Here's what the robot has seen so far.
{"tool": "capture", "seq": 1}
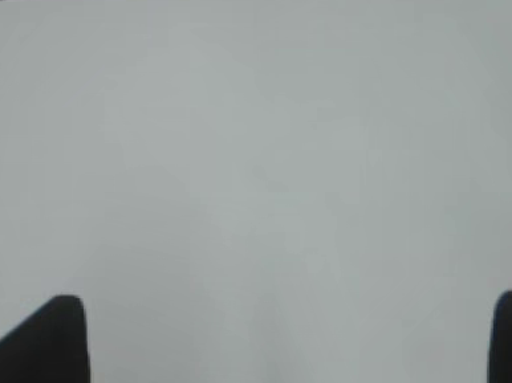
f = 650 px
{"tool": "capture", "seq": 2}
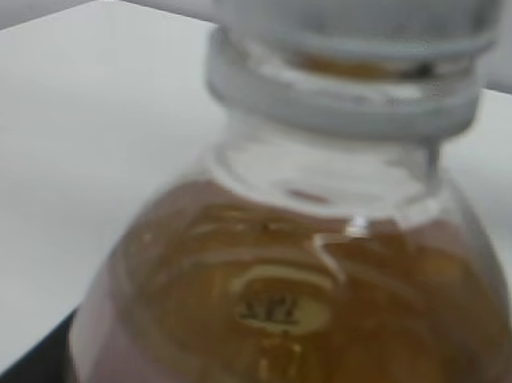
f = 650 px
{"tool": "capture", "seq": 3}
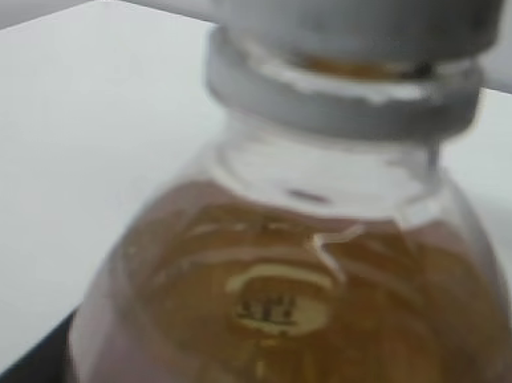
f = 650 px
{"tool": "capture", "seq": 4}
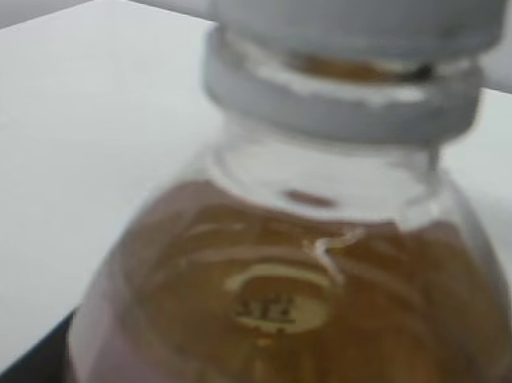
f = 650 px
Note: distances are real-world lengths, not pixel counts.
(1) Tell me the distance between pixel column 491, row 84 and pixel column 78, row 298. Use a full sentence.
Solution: Going straight from pixel column 491, row 84 to pixel column 78, row 298 covers 46.0 cm.
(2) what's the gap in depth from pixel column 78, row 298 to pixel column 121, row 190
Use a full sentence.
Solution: The distance from the camera to pixel column 121, row 190 exceeds that to pixel column 78, row 298 by 8.4 cm.
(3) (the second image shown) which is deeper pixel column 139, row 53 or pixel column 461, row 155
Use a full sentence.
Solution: Between pixel column 139, row 53 and pixel column 461, row 155, the more distant from the lens is pixel column 139, row 53.
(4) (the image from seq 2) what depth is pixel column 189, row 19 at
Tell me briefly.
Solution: Pixel column 189, row 19 sits 70.3 cm from the camera.
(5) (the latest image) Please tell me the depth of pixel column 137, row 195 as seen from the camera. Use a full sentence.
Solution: Measured from the camera, pixel column 137, row 195 is 40.2 cm away.
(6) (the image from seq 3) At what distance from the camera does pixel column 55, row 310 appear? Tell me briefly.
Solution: The camera depth at pixel column 55, row 310 is 31.5 cm.
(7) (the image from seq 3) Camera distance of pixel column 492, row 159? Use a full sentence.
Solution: The z-distance from the camera to pixel column 492, row 159 is 48.6 cm.
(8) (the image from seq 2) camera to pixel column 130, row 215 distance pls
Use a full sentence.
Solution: Along the camera's viewing axis, pixel column 130, row 215 is 38.6 cm out.
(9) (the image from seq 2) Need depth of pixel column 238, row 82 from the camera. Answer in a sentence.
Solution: The distance between the camera and pixel column 238, row 82 comes out to 54.7 cm.
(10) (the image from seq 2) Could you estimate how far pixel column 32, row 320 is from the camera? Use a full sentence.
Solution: From the lens, pixel column 32, row 320 is about 30.8 cm away.
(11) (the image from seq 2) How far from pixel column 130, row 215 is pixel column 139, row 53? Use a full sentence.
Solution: From pixel column 139, row 53 to pixel column 130, row 215 it is 26.3 cm.
